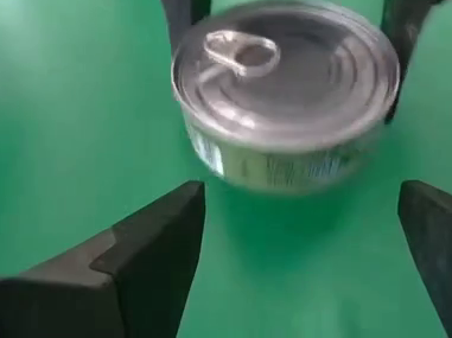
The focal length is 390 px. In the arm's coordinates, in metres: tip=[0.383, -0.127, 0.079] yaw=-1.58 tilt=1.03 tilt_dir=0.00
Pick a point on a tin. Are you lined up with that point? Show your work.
Tin: at (284, 89)
Spot straight below the gripper: (294, 286)
Gap right in the picture: about -0.004 m
Gap up in the picture: about 0.042 m
Picture right, in the arm's axes = (cos(yaw), sin(yaw)) = (cos(-1.58), sin(-1.58)) = (-0.009, -1.000)
Picture up, in the arm's axes = (-sin(yaw), cos(yaw)) = (1.000, -0.009)
Move = gap right * picture right + gap up * picture up = -0.004 * (-0.009, -1.000) + 0.042 * (1.000, -0.009) = (0.042, 0.004) m
Target = tip + move = (0.383, -0.127) + (0.042, 0.004) = (0.425, -0.123) m
Length of the move = sqrt(0.042^2 + 0.004^2) = 0.042 m
Lined up (within 0.02 m)? 0.042 >= 0.02, so no
